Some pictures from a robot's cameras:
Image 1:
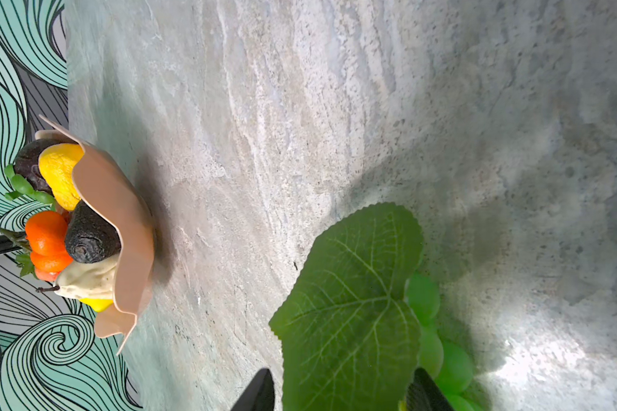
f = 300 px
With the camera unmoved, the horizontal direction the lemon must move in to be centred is right.
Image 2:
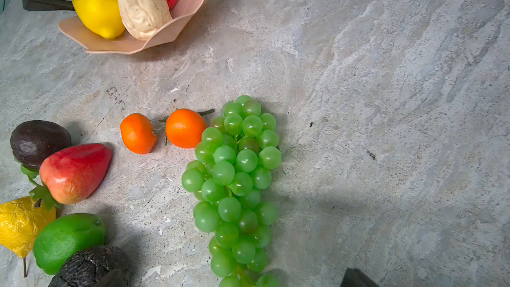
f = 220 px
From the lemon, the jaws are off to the right as seen in the photo.
